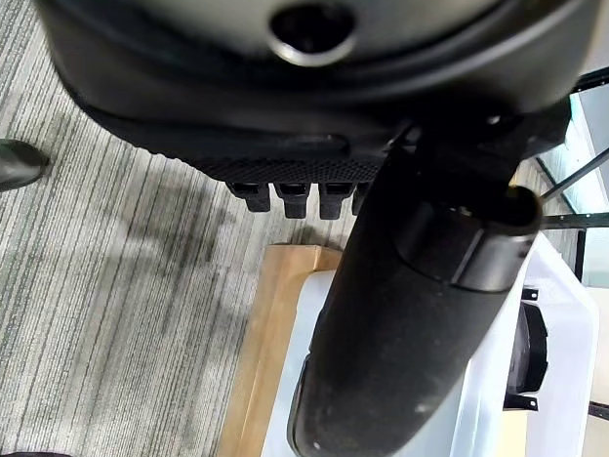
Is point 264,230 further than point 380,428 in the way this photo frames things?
Yes

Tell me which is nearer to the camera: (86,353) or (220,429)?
(86,353)

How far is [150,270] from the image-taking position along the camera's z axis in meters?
0.487

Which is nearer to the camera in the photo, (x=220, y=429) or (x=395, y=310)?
(x=395, y=310)

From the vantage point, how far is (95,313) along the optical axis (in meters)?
0.448

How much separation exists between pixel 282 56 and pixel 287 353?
0.459m

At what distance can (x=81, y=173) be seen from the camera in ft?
1.468

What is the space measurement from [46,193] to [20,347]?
0.208m

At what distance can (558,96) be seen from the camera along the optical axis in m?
0.050

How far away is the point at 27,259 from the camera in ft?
1.354

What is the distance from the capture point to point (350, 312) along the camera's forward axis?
0.232ft

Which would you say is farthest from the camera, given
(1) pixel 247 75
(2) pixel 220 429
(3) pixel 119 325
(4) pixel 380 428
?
(2) pixel 220 429

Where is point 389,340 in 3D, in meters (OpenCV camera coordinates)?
(0.020, 0.026, 0.067)

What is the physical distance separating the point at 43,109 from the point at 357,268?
1.782 feet

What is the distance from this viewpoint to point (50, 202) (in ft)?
1.406

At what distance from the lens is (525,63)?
44 millimetres

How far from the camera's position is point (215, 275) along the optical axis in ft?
1.777

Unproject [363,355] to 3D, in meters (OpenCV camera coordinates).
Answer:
(0.015, 0.031, 0.071)

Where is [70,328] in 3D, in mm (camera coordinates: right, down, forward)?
(-332, 143, 432)

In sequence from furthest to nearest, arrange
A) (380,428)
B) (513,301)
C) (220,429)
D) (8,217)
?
(220,429), (8,217), (513,301), (380,428)

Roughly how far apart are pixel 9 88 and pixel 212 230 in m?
0.321

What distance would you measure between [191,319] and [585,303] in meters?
0.629

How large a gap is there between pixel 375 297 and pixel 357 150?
3.3 cm
